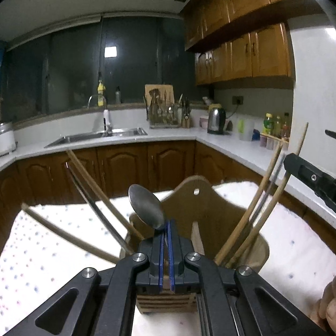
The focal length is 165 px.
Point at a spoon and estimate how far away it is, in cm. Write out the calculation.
Pixel: (146, 209)
Opposite edges: (134, 184), (160, 230)
Apparent span = sqrt((160 - 134)**2 + (230 - 184)**2) = 53 px
True span ~ 3.7 cm
Depth = focal length * true span / apparent span = 165 * 3.7 / 53 = 11.5 cm
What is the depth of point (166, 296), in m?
0.15
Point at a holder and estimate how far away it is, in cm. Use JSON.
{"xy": [219, 213], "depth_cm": 17.7}
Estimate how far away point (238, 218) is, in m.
0.18
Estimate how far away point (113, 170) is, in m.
1.14
